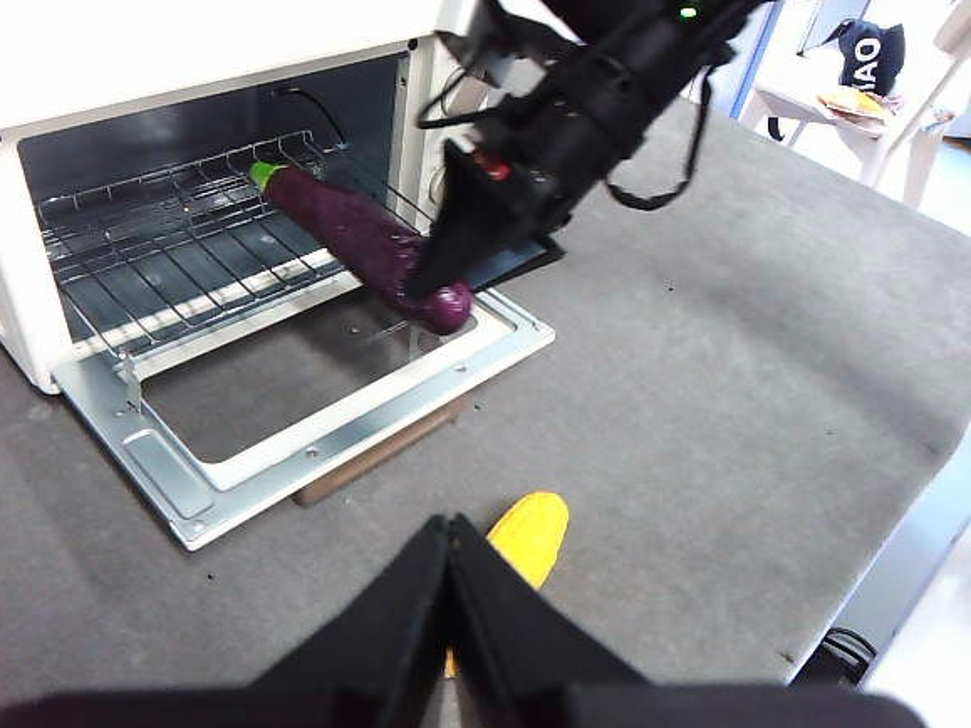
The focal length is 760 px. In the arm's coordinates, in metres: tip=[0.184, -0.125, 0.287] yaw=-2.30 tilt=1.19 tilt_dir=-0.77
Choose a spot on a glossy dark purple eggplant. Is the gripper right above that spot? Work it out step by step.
Glossy dark purple eggplant: pixel (364, 237)
Where the gripper would land: below the image
Error right in the image ~ -0.035 m
Error up in the image ~ 0.317 m
Image right, in the arm's axes = (cos(yaw), sin(yaw)) = (cos(-2.30), sin(-2.30)) = (-0.666, -0.746)
Image up, in the arm's axes = (-sin(yaw), cos(yaw)) = (0.746, -0.666)
Move = error right * image right + error up * image up = -0.035 * (-0.666, -0.746) + 0.317 * (0.746, -0.666) = (0.260, -0.185) m
New position = tip + move = (0.184, -0.125) + (0.260, -0.185) = (0.444, -0.310) m
Distance to move = sqrt(0.260**2 + (-0.185)**2) = 0.319 m
Lined up (within 0.02 m)? 0.319 >= 0.02, so no
